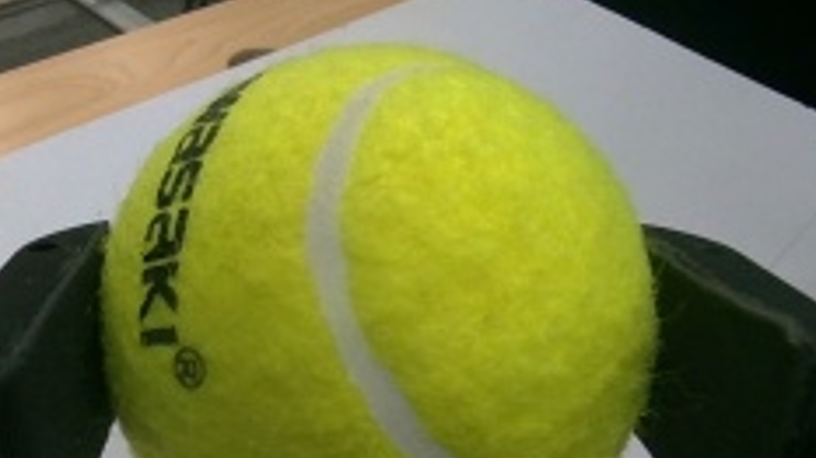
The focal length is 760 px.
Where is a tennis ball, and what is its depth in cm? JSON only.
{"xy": [376, 295], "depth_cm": 7.4}
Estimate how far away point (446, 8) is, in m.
0.547
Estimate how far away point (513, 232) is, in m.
0.077
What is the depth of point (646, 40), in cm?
54.8
